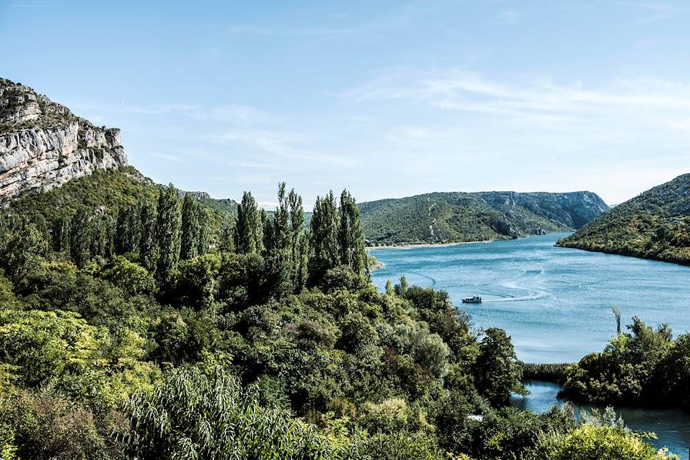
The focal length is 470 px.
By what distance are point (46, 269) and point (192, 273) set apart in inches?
401

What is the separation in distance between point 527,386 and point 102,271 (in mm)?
38559

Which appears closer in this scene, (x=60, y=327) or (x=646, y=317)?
(x=60, y=327)

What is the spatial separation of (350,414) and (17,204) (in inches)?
2841

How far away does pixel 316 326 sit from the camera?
31250mm

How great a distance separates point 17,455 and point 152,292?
2224 centimetres

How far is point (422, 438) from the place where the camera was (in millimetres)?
18938

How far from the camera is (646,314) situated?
62219 millimetres

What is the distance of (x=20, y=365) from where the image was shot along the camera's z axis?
58.9 feet

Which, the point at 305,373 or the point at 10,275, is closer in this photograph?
the point at 305,373

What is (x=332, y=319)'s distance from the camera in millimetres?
36406

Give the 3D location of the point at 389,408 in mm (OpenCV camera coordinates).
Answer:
(2203, 8890, 23266)

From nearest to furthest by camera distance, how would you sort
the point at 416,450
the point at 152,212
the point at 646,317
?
1. the point at 416,450
2. the point at 152,212
3. the point at 646,317

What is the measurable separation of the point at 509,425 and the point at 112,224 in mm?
61748

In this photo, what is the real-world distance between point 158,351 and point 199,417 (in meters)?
15.0

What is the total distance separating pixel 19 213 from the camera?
69938mm

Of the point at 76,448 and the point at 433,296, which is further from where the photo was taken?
the point at 433,296

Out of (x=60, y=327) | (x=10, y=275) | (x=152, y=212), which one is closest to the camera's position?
(x=60, y=327)

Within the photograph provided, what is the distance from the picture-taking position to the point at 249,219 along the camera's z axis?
51906mm

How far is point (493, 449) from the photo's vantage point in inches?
907

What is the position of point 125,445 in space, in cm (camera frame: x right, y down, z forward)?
(-549, 539, 1168)

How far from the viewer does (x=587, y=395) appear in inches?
1519

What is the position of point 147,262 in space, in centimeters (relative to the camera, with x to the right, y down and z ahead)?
(-1618, 265, 3831)
